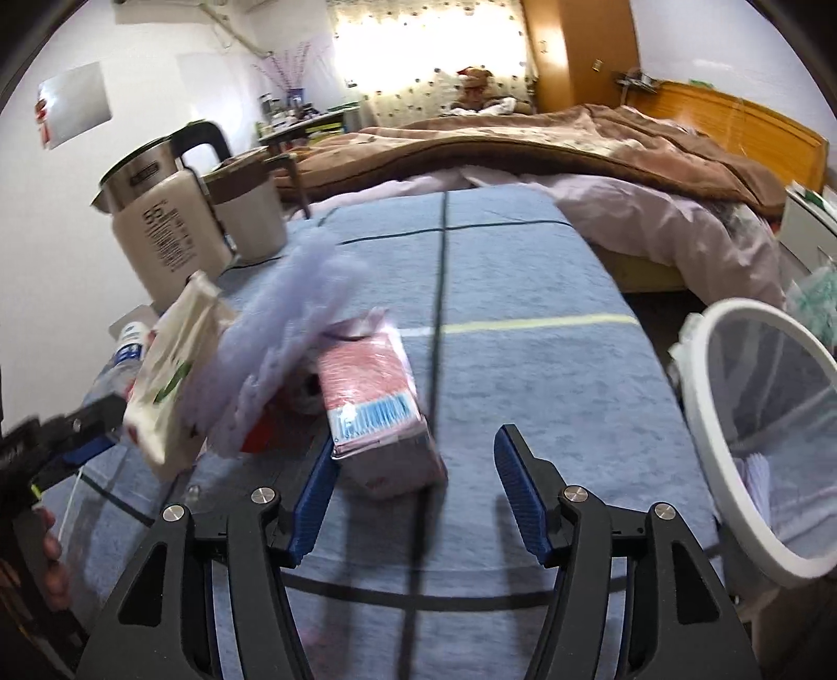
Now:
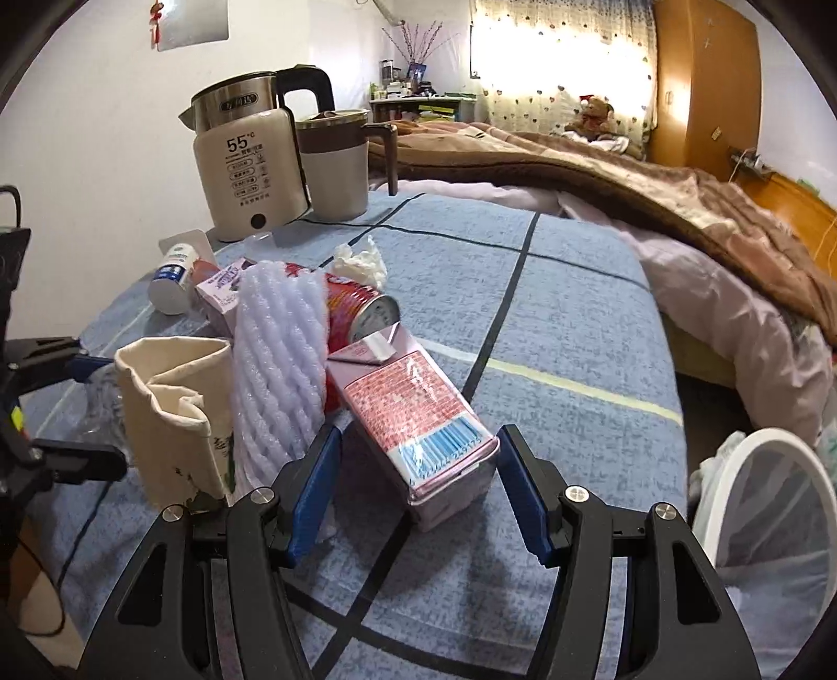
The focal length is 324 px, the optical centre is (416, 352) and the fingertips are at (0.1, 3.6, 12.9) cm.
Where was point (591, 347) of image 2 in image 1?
[532, 287]
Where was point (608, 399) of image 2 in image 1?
[561, 323]
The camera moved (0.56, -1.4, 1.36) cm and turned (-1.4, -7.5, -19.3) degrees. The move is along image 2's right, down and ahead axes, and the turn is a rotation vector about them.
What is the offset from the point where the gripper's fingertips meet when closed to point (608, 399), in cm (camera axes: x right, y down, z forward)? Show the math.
Same point in image 1: (561, 323)
Lens distortion: too large to triangulate
Estimated depth ≈ 16.0 cm
Right of the camera ≈ 11.0 cm
Down from the camera ≈ 2.7 cm
From the fingertips = (right, down, depth) - fingertips = (11.0, 2.7, 16.0) - (0.1, 3.6, 12.9) = (10.9, -0.9, 3.1) cm
Is that point where the fingertips would close? no
